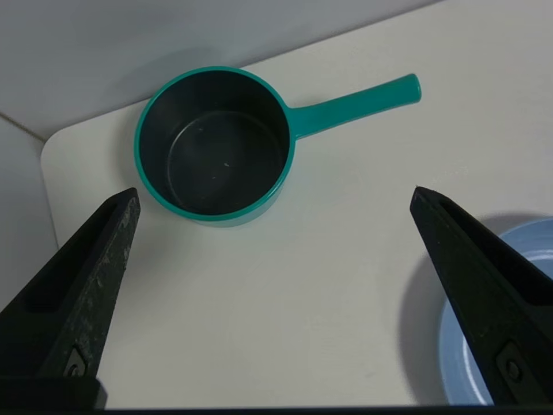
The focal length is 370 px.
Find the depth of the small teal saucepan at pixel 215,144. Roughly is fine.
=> Looking through the camera, the small teal saucepan at pixel 215,144 is about 0.33 m away.
